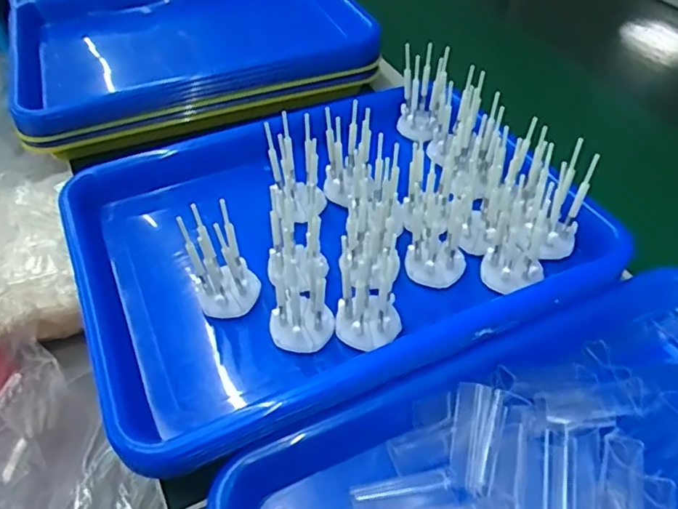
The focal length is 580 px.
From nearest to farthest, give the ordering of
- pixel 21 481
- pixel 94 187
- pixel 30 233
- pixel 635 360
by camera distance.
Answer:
pixel 635 360 → pixel 94 187 → pixel 21 481 → pixel 30 233

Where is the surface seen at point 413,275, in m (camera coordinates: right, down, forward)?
(0.049, 0.014, 0.382)

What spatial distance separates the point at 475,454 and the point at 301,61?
0.370m

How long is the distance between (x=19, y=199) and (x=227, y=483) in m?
1.007

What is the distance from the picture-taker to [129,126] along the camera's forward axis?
1.573ft

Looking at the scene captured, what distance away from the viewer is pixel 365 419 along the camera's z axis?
1.036 feet

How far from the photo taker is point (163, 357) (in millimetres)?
344

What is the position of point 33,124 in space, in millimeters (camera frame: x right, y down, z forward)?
(-234, -99, 444)

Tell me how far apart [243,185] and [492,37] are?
4.925 ft

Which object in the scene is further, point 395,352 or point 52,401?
point 52,401

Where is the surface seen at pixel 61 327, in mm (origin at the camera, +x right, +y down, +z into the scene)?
(-513, 135, 1070)

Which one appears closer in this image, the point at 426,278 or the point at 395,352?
the point at 395,352

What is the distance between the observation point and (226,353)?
372 mm

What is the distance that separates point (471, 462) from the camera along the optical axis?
305 millimetres

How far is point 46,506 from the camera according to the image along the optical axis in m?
0.723

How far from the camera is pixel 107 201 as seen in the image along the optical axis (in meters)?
0.428

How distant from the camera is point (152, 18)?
62.6 centimetres

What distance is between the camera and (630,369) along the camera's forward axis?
345 mm

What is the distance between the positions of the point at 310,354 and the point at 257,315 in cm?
4.4

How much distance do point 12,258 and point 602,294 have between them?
1.006 metres

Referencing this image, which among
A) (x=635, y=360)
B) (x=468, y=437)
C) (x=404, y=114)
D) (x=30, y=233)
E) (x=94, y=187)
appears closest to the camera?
(x=468, y=437)

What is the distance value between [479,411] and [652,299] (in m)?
0.146

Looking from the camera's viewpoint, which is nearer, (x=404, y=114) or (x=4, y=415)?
(x=404, y=114)
